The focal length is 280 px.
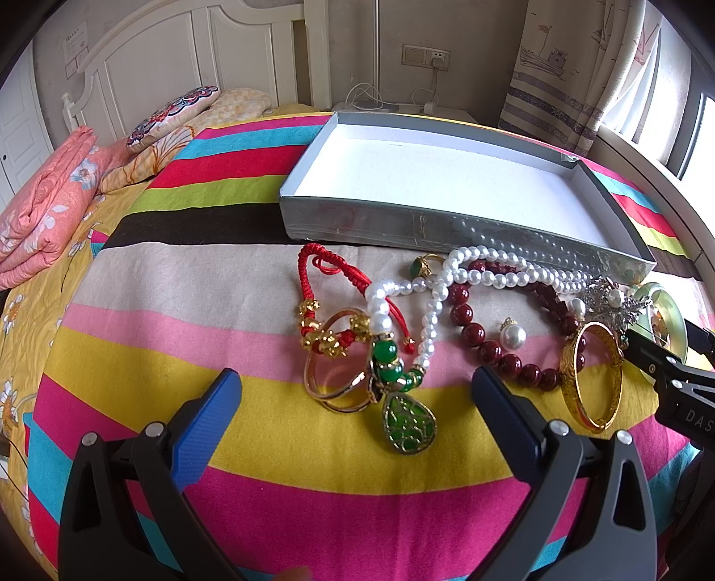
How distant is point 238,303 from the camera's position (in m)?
0.139

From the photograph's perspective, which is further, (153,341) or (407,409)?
(153,341)

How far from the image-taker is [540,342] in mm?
120

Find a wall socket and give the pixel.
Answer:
[425,56]

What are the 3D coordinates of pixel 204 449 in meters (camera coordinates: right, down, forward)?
(-0.051, 0.052, 0.072)

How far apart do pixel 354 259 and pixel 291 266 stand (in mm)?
36

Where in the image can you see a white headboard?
(179,58)

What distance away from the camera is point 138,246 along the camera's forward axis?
17.2 centimetres

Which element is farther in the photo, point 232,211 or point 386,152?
point 386,152

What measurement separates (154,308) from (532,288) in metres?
0.227

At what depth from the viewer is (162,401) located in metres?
0.103

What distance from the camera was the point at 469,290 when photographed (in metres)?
0.138

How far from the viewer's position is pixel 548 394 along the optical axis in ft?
0.344

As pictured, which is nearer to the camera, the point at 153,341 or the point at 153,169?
the point at 153,341

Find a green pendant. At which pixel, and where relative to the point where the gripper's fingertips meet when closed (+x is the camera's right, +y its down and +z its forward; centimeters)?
[409,425], offset (2.0, 1.5, -3.6)

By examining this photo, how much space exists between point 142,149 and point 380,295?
37.92 inches

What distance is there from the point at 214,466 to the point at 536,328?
17.1 cm

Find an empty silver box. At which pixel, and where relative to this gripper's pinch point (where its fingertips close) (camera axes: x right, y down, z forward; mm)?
(402,228), offset (25, -70, 15)

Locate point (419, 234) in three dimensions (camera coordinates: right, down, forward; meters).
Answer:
(0.035, -0.033, 0.146)

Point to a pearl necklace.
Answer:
[492,277]

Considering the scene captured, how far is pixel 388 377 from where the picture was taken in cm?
9.1

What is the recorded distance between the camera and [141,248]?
0.557 feet
